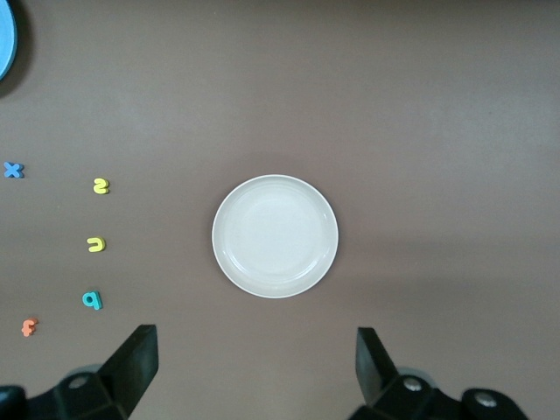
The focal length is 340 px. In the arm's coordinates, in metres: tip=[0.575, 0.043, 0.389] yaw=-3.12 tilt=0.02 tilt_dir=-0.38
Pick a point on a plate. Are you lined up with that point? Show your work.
Plate: at (275, 229)
Going straight down, the gripper lands at: (277, 222)
Error right in the image ≈ -0.003 m
Error up in the image ≈ -0.012 m
Image right, in the arm's axes = (cos(yaw), sin(yaw)) = (cos(-3.12), sin(-3.12)) = (-1.000, -0.022)
Image up, in the arm's axes = (-sin(yaw), cos(yaw)) = (0.022, -1.000)
Move = error right · image right + error up · image up = -0.003 · (-1.000, -0.022) + (-0.012) · (0.022, -1.000) = (0.003, 0.012) m
Target = tip + move = (0.575, 0.043) + (0.003, 0.012) = (0.578, 0.055) m
Distance to move = √(0.003² + 0.012²) = 0.012 m
Lined up (within 0.02 m)? 0.012 < 0.02, so yes
